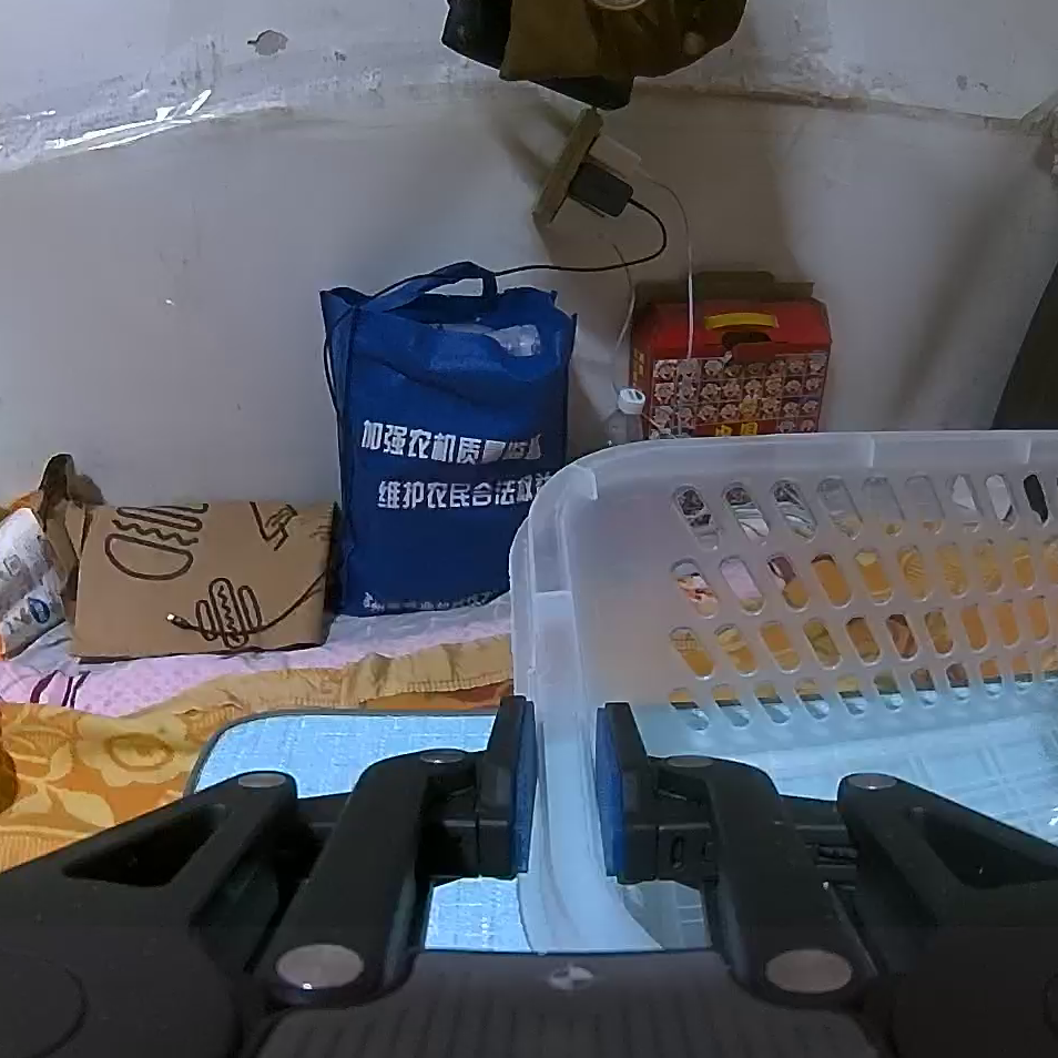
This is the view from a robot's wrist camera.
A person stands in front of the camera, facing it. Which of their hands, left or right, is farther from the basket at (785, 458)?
right

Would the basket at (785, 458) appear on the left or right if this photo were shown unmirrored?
right

